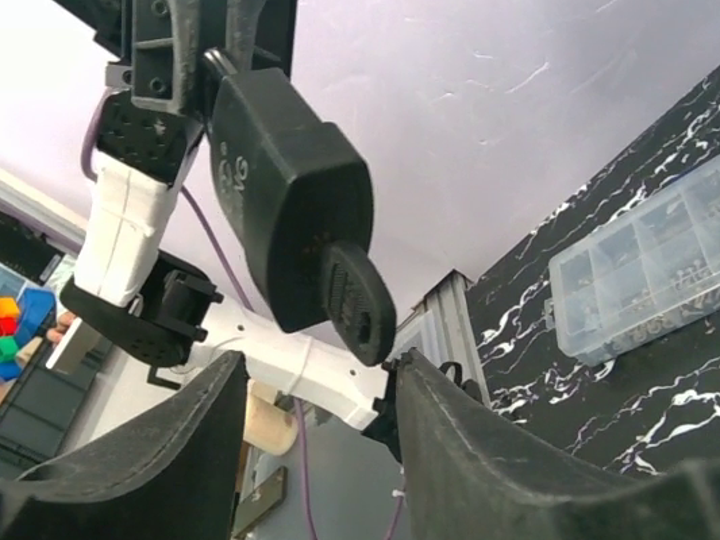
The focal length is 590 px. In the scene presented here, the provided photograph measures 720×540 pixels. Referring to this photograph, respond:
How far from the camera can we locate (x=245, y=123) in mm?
143

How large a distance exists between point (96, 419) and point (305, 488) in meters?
2.015

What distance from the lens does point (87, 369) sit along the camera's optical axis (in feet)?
8.750

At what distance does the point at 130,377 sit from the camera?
109.44 inches

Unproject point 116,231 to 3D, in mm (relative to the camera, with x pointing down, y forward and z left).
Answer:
(-30, 454, 193)

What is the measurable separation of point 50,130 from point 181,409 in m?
0.804

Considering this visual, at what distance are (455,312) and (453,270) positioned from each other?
90mm

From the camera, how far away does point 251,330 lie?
57.2cm

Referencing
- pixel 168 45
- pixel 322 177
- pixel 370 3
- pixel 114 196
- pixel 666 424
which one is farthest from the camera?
pixel 370 3

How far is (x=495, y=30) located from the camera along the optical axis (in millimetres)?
711

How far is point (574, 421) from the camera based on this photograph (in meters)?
0.573

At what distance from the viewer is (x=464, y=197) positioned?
2.736 feet

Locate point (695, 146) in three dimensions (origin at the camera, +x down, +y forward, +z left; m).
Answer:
(-0.133, 0.652, -0.361)

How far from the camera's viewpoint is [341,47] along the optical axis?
0.723m

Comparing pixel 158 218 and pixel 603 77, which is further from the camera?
pixel 603 77

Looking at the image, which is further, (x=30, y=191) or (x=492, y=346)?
(x=30, y=191)

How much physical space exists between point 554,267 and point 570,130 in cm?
22.2

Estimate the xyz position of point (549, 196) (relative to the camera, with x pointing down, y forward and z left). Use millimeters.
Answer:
(-99, 808, -254)

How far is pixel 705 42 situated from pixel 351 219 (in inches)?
29.17

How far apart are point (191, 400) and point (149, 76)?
0.564 ft

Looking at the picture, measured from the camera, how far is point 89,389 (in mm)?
2613

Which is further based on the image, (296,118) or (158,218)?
(158,218)

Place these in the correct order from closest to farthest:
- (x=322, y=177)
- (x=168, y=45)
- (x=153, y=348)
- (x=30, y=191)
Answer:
(x=322, y=177) < (x=168, y=45) < (x=153, y=348) < (x=30, y=191)
